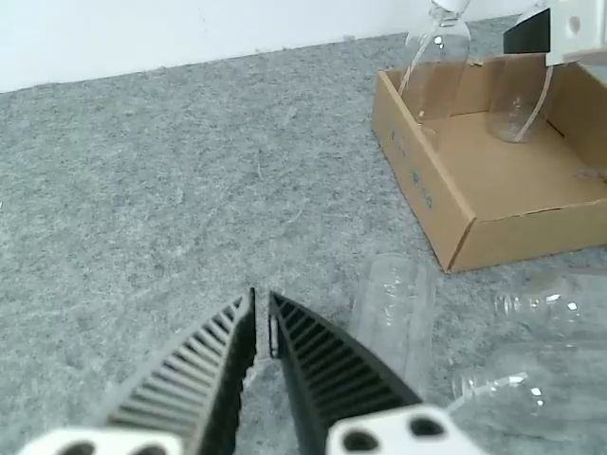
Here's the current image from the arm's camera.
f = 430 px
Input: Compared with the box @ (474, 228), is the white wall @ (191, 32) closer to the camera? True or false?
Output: false
